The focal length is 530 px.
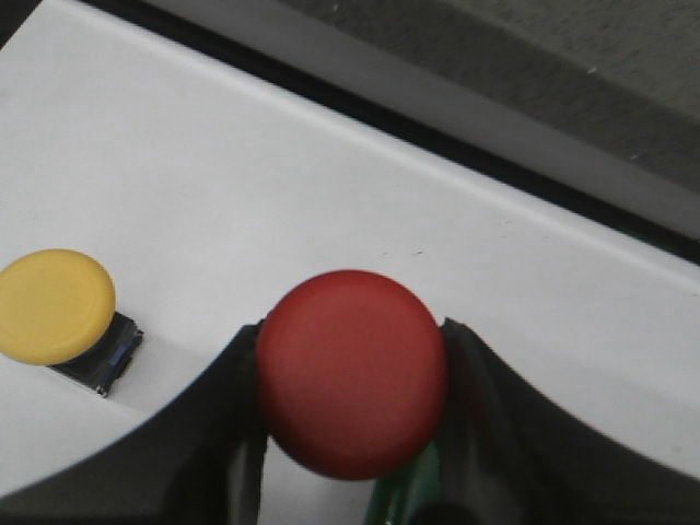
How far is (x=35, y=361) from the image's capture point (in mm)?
168

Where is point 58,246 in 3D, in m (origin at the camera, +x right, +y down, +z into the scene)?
(-0.138, 0.004, 0.254)

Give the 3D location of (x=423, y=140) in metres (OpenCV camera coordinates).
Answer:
(0.044, -0.060, 0.327)

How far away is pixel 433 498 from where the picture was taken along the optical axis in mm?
181

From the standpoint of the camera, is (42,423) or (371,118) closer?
(42,423)

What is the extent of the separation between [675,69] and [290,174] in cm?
19.6

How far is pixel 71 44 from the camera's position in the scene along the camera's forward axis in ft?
0.97

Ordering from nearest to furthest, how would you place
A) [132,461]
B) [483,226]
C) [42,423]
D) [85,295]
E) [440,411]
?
[132,461], [440,411], [85,295], [42,423], [483,226]

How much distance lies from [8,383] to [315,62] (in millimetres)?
216

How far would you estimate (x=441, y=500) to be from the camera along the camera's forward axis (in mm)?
101

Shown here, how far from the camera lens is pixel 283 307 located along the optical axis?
110 millimetres

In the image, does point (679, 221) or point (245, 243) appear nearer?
point (245, 243)

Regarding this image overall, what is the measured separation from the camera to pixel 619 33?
9.99 inches

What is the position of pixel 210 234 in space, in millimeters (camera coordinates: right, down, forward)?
(-72, -2, 273)

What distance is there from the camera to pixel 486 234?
1.017ft

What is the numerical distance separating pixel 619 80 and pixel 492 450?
214 millimetres

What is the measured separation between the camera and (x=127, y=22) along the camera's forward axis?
310 mm

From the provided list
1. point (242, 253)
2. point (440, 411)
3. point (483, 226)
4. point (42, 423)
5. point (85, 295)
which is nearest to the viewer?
point (440, 411)

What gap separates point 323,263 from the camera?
0.28 metres

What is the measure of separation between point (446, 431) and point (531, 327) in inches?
7.92

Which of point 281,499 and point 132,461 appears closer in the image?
point 132,461

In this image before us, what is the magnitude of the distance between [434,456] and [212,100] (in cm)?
22.0

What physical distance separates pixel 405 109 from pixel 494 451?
0.26m
